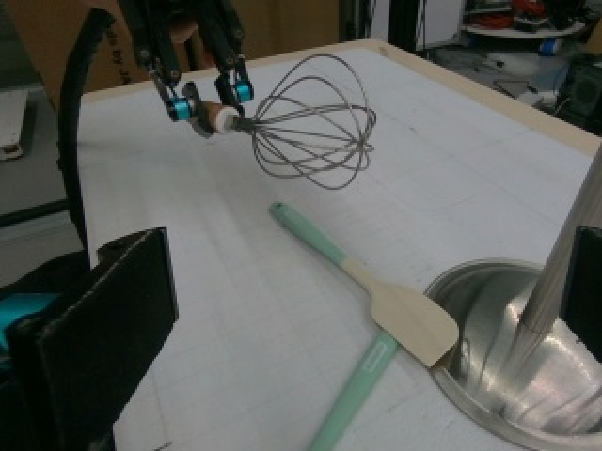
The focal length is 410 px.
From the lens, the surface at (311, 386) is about 9.9 inches away.
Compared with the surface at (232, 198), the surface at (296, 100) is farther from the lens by 6.7 inches.
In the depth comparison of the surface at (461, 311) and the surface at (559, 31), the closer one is the surface at (461, 311).
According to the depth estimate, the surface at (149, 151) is 19.5 inches from the camera.
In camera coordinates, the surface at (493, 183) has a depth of 15.8 inches.
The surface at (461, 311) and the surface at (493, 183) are 7.0 inches apart.
